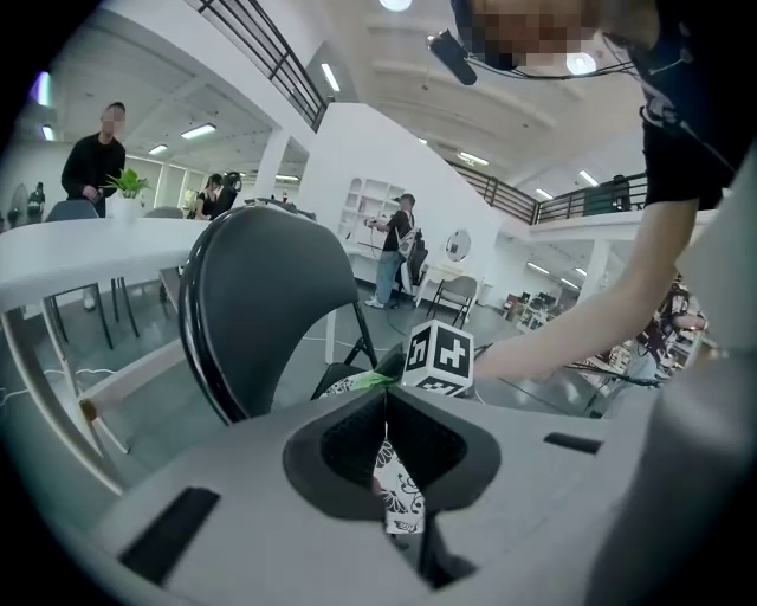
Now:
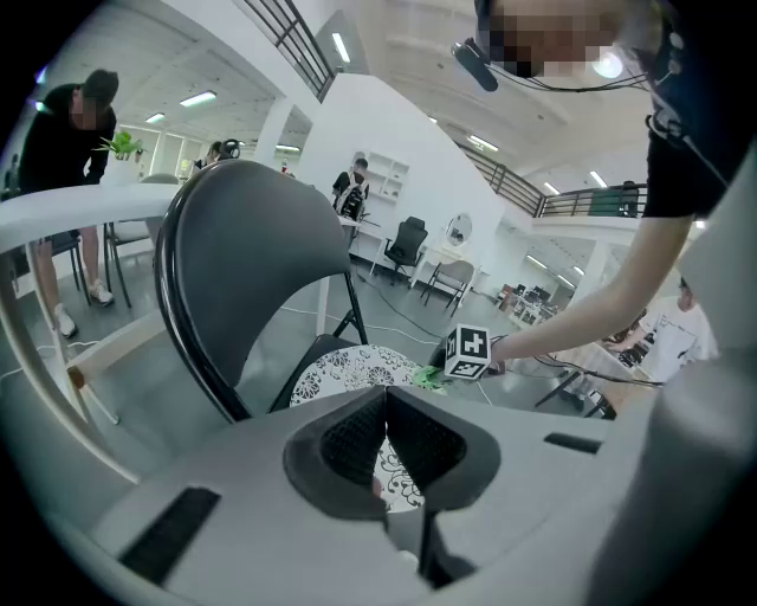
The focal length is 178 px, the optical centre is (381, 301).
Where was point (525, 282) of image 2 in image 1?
[529, 289]
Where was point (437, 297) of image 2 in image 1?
[443, 314]
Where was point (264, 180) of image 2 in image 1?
[275, 222]
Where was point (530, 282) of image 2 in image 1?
[534, 289]
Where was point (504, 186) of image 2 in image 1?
[497, 198]
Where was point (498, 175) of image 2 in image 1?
[491, 188]
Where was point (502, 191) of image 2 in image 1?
[496, 203]
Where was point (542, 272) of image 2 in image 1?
[545, 278]
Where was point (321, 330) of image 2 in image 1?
[330, 357]
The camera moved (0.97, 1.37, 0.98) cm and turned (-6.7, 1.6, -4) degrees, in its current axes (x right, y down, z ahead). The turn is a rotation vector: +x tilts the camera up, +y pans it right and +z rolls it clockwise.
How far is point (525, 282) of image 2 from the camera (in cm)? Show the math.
In image 1: (529, 289)
Lens distortion: too large to triangulate
Depth ≈ 530.3 cm
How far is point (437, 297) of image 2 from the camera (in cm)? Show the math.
In image 1: (443, 314)
Lens distortion: small
With the camera's turn undone = (443, 314) rotated by (6.7, -1.6, 4) degrees = (437, 297)
Parallax in x = 437 - 437 = 0 px, too small to triangulate
Depth ≈ 291.5 cm
